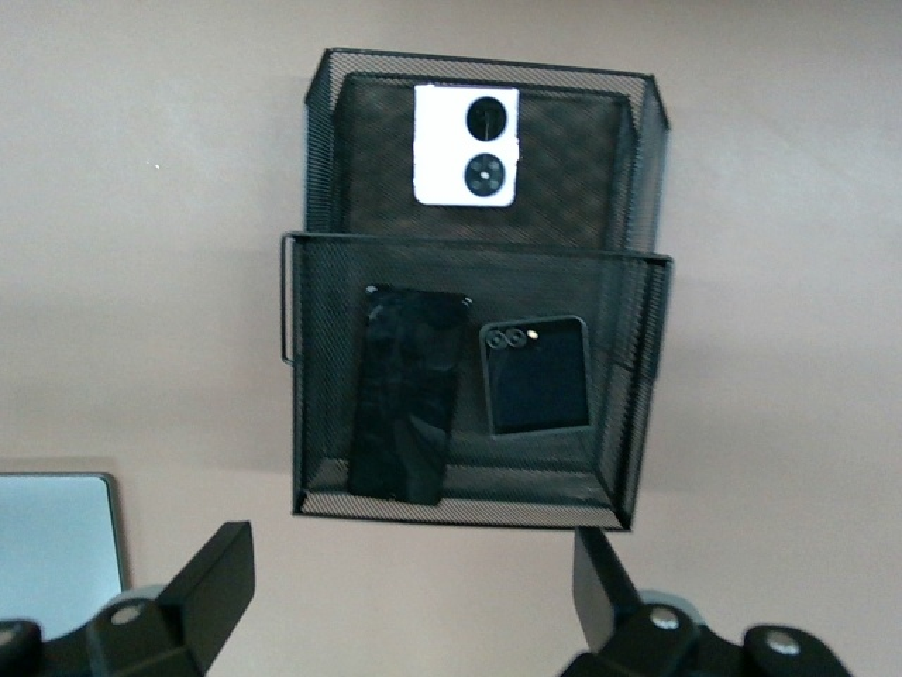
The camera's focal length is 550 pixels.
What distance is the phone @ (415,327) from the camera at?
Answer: 14.9 in
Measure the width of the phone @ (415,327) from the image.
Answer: 2.7 in
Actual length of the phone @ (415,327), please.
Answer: 6.0 in
